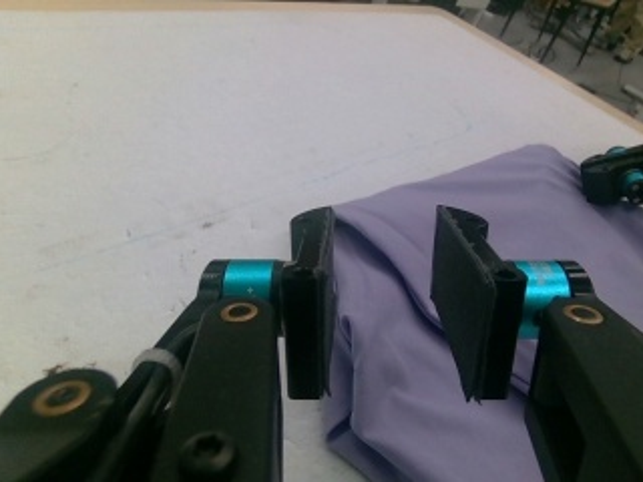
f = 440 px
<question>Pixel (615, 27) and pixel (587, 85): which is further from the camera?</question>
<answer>pixel (615, 27)</answer>
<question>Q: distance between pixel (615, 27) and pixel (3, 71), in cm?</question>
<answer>426.3 cm</answer>
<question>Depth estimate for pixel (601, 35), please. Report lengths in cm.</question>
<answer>330.9 cm</answer>
